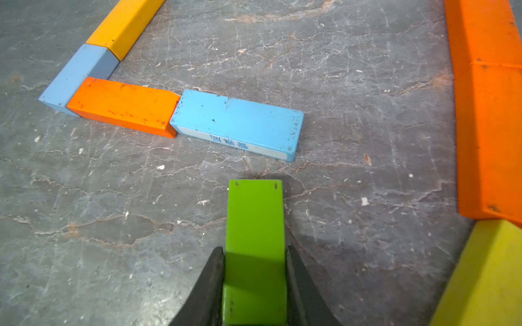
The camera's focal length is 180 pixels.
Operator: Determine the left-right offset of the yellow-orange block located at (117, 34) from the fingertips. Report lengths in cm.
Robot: Left: 12.9 cm
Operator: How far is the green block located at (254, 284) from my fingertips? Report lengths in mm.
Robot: 12 mm
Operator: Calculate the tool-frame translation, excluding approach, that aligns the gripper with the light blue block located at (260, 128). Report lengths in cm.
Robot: Right: 0.1 cm, up: 5.2 cm
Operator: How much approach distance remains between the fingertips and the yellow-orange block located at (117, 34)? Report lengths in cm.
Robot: 13.1 cm
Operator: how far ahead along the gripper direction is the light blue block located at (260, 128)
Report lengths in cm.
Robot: 4.9 cm
